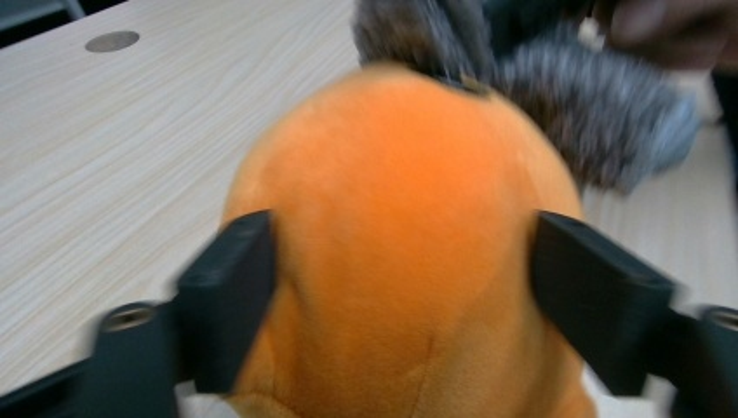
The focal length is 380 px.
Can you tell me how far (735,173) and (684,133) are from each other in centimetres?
18.1

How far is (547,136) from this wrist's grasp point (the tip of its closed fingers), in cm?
5.9

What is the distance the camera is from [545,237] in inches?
3.44

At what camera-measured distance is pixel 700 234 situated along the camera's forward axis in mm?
201

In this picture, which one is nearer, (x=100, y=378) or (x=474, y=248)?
(x=100, y=378)

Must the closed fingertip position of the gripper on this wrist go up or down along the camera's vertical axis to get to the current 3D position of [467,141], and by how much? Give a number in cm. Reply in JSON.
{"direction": "up", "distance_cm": 2.3}

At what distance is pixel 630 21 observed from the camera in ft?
0.462

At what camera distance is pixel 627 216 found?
8.23 inches

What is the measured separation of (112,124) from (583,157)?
0.305 m

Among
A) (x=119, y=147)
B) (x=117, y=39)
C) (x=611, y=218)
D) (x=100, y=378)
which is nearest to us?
(x=100, y=378)

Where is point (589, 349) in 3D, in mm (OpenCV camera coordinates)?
(43, 27, 73)

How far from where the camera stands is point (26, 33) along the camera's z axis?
5.041 feet

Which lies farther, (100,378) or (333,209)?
(333,209)

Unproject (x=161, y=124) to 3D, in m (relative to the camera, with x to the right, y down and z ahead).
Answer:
(-0.152, -0.062, 0.275)

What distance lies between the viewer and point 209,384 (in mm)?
63

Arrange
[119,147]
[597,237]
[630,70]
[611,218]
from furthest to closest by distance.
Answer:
1. [119,147]
2. [611,218]
3. [630,70]
4. [597,237]

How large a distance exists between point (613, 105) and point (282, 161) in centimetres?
9.8

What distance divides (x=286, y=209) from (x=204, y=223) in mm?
142

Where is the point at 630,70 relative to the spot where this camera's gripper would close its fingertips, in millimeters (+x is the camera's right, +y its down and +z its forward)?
(72, -51, 3)

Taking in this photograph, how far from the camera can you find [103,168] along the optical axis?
0.244 m

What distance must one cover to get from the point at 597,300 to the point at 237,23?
16.88 inches

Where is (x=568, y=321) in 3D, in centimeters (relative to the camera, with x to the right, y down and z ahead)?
(4.2, 2.4, 7.9)

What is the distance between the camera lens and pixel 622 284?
0.213 ft

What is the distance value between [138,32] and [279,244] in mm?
414

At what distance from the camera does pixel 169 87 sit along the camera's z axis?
0.310 metres

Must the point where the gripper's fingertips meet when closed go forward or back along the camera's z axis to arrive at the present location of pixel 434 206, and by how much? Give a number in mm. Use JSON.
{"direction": "back", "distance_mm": 30}

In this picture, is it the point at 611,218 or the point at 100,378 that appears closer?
the point at 100,378
